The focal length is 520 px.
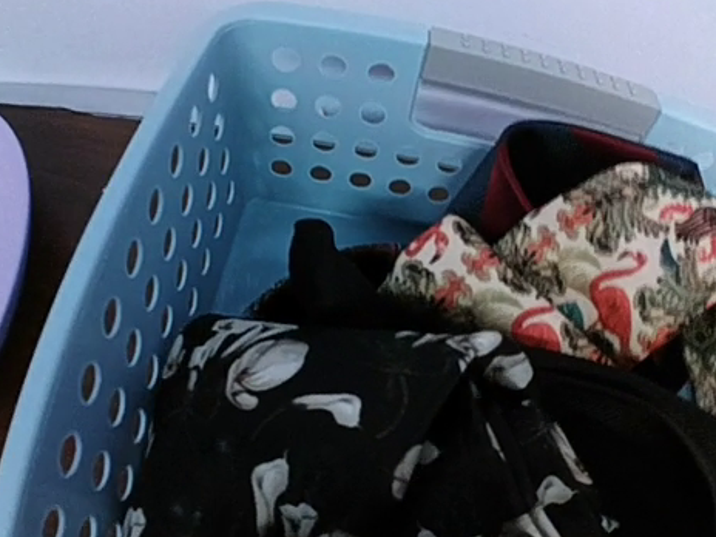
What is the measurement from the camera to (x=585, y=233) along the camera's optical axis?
132 mm

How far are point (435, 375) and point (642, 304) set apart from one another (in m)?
0.063

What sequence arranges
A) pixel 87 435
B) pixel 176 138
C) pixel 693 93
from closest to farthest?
pixel 87 435, pixel 176 138, pixel 693 93

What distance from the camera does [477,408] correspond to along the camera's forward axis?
3.85 inches

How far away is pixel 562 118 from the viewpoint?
0.154 m

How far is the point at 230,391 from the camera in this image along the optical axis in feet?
0.341

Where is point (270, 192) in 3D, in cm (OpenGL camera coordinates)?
(-3.3, 2.9, -19.6)

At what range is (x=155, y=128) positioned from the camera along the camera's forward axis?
112mm

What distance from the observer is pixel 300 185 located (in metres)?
0.193

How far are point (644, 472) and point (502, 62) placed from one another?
0.390ft

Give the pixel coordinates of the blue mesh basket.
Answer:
[111, 346]

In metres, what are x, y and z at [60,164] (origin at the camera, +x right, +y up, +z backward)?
(-0.134, 0.047, -0.207)

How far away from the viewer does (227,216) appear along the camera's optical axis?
0.583ft

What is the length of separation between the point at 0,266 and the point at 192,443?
0.381 feet

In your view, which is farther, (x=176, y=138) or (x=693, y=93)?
(x=693, y=93)

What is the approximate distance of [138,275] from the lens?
0.111 metres

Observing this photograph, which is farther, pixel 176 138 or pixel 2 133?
pixel 2 133
